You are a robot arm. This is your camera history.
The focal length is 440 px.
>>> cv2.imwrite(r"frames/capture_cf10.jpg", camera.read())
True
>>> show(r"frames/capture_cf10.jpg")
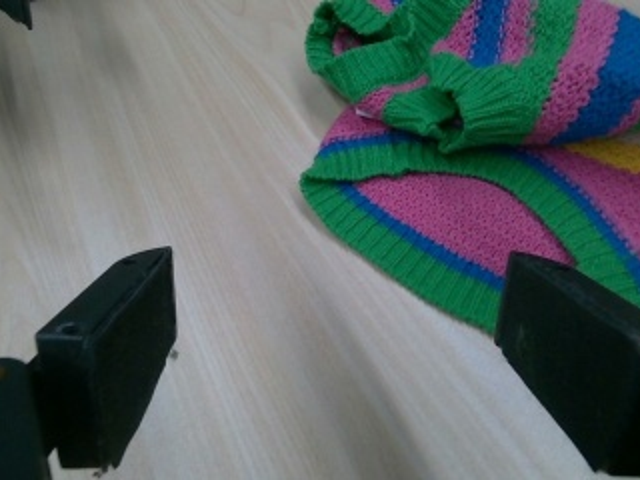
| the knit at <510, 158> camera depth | 19.9 centimeters |
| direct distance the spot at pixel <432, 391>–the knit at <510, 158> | 10.8 centimeters |
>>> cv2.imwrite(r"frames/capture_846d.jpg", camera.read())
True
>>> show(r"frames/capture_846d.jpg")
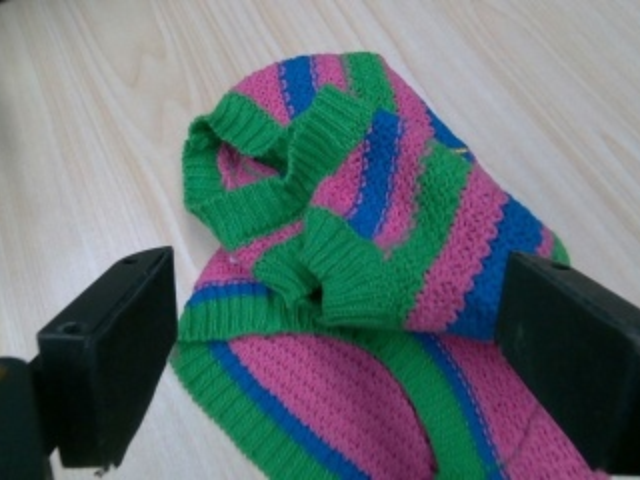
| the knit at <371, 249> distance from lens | 15.6 centimeters |
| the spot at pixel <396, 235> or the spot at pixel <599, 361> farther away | the spot at pixel <396, 235> |
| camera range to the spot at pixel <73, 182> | 21.3 centimeters |
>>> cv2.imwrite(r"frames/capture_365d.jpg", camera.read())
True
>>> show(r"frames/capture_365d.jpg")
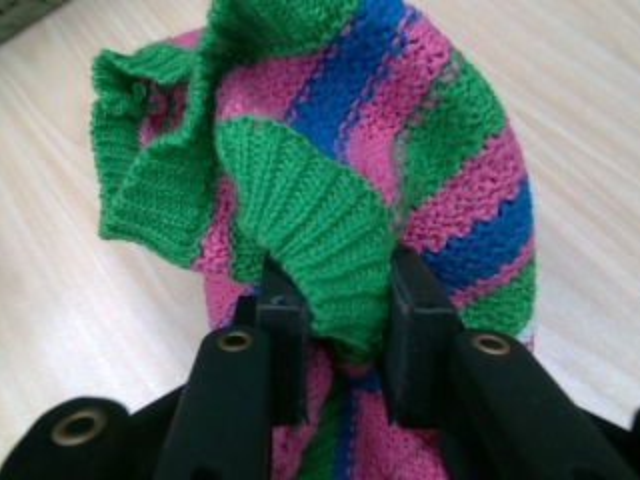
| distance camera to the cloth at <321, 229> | 8.0 centimeters |
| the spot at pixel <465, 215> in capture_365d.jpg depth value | 9.2 centimeters |
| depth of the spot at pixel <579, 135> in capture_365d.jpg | 21.9 centimeters |
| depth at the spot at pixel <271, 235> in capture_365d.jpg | 8.1 centimeters |
